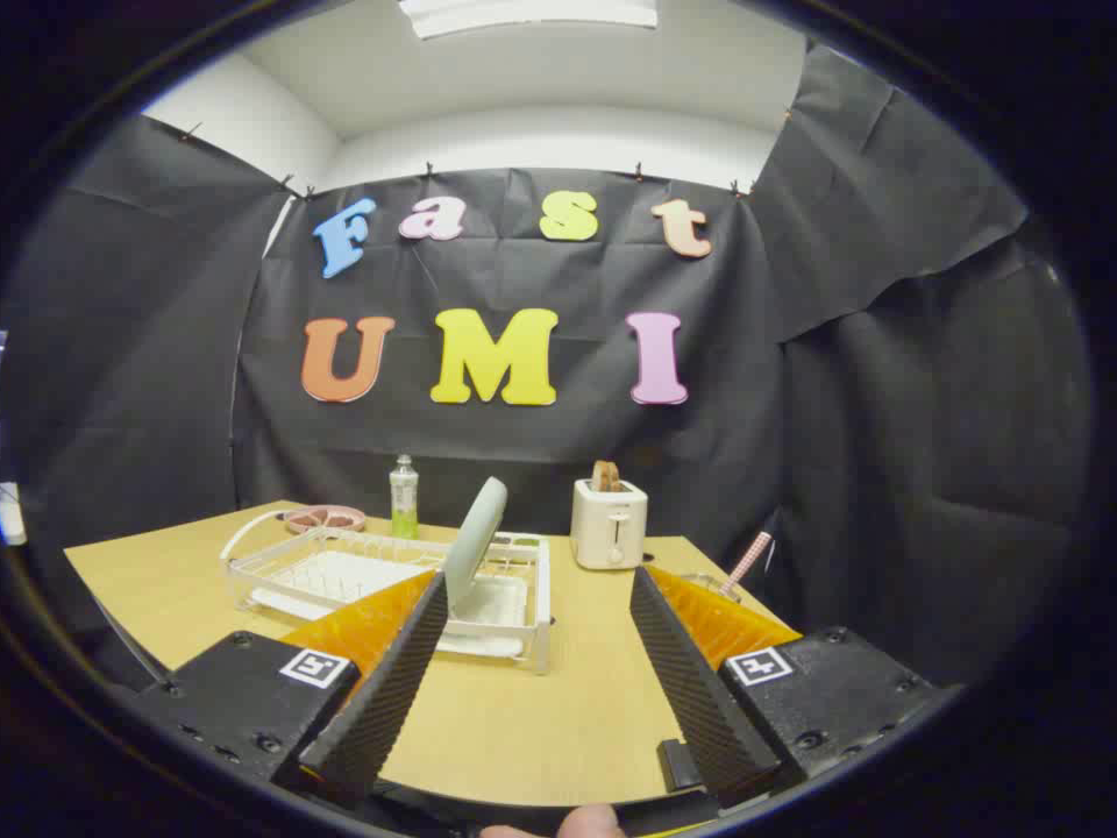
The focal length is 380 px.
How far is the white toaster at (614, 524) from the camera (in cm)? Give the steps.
True size ≈ 13.3 cm
Edges: (572, 522), (645, 527)
Size in pixels = √((645 - 572)² + (527 - 522)²) = 73 px
Depth = focal length × true size / size in pixels = 380 × 13.3 / 73 = 69.2 cm
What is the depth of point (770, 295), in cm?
99.1
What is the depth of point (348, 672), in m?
0.061
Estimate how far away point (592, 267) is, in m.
1.032
